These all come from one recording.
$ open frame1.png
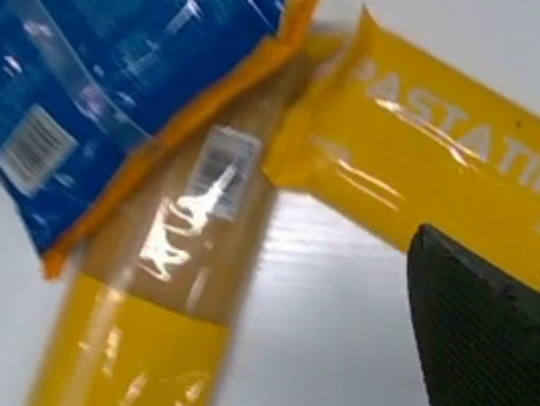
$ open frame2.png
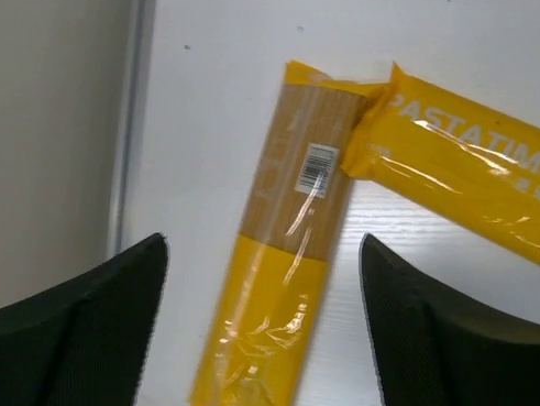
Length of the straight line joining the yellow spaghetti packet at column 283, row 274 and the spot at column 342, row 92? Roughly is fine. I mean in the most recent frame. ~145 millimetres.
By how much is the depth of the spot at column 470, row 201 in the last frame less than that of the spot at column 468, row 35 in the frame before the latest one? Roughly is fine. 88 millimetres.
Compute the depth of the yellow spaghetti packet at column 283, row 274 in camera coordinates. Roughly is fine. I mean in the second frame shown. ~326 millimetres.
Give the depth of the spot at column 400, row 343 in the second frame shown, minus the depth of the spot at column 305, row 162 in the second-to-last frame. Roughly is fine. -268 millimetres.
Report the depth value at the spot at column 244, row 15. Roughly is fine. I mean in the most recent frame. ~399 millimetres.
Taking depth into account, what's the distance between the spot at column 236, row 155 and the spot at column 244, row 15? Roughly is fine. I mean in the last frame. ~134 millimetres.
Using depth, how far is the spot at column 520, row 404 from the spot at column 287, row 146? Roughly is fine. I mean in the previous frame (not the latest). ~271 millimetres.
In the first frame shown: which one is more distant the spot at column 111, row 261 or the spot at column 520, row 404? The spot at column 111, row 261.
